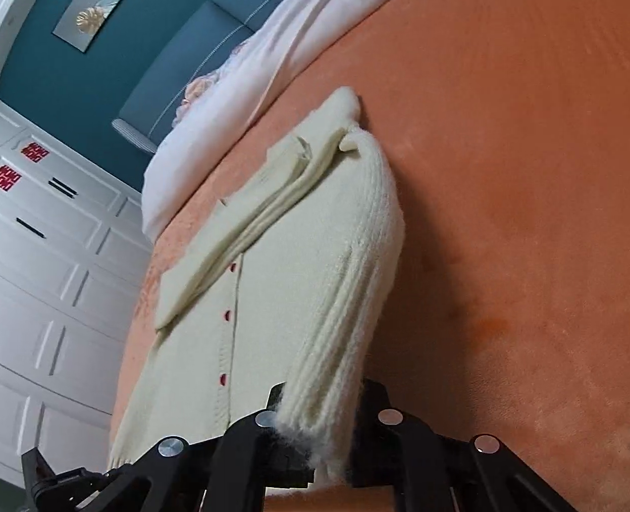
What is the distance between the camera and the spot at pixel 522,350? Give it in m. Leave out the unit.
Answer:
0.121
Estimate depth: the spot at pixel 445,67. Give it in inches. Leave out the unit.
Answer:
12.0
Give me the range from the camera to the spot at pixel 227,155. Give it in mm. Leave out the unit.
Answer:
935
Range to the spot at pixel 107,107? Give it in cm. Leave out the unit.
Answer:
154.9
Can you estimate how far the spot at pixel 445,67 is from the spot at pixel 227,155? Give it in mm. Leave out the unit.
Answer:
768
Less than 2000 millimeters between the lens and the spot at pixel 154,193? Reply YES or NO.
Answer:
YES.
